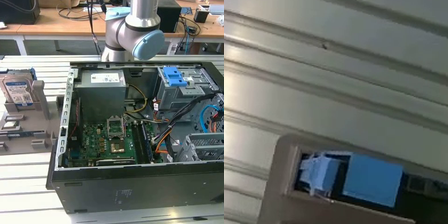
(1) Is the separation between the spot at pixel (411, 89) and the camera under 80 centimetres? Yes or no?
Solution: yes
(2) Less than 20 centimetres between the lens and the spot at pixel (443, 111)? Yes or no?
Solution: no
(3) How much distance separates the camera from the spot at pixel (409, 18)? Measure in cm. Round it. Spell it out.
Solution: forty-one centimetres
(4) From the spot at pixel (432, 81), how far is the spot at pixel (400, 2)? Measure in cm. Round it. Spell it out.
Solution: seven centimetres
(5) How far away from the viewer does the spot at pixel (253, 198) sit? Measure in cm. Round it. Spell it out.
Solution: thirty-six centimetres
(6) From this vantage point, how far off is the spot at pixel (400, 2)? Measure in cm. Round it. Spell it out.
Solution: forty centimetres
